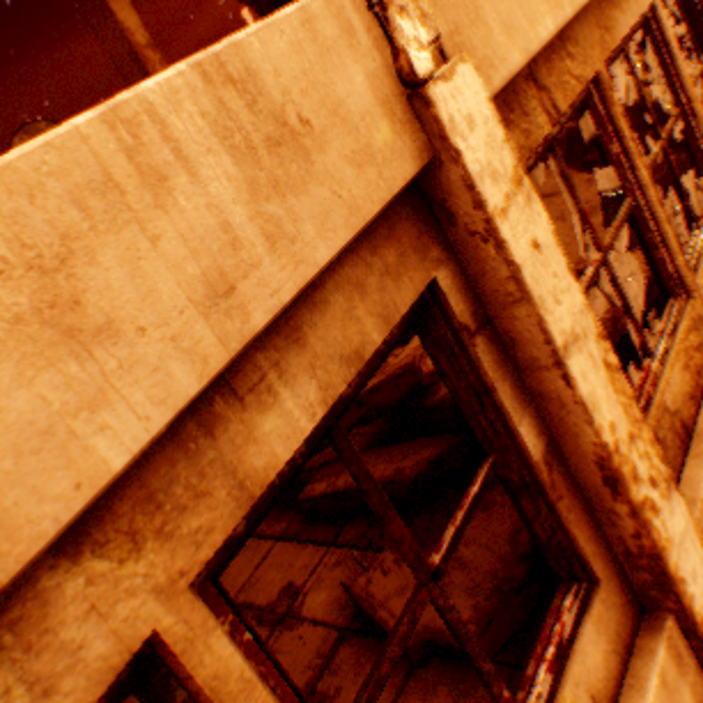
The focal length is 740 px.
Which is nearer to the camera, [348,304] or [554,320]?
[348,304]

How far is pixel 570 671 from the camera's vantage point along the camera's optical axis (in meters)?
3.04

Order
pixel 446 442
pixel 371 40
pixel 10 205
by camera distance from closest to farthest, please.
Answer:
pixel 10 205
pixel 371 40
pixel 446 442

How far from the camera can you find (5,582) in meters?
1.42

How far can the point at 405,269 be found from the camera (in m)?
2.57

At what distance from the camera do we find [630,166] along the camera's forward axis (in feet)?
13.9

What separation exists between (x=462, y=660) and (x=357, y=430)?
8.54 feet

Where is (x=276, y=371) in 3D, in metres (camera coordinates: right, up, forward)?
(-0.21, -0.04, 2.10)

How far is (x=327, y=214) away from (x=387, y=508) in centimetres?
100

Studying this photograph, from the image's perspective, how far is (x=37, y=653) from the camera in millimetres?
1578

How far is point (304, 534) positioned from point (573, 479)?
106 inches

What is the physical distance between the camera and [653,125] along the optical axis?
473 centimetres

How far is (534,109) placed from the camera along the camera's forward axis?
339cm

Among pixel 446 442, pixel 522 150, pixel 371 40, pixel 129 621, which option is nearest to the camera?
pixel 129 621

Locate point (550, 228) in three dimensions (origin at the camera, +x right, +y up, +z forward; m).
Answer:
(0.80, 0.51, 2.94)

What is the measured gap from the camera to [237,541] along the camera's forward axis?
203 cm

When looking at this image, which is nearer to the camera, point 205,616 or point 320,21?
point 205,616

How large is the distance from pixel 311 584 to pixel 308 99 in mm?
3630

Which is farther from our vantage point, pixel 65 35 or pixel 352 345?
pixel 65 35

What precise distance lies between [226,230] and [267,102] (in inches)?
16.8

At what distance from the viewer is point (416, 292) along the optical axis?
8.53 ft

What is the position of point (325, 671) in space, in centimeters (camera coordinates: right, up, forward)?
(-15, -173, 432)

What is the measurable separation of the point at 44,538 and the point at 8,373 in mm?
329
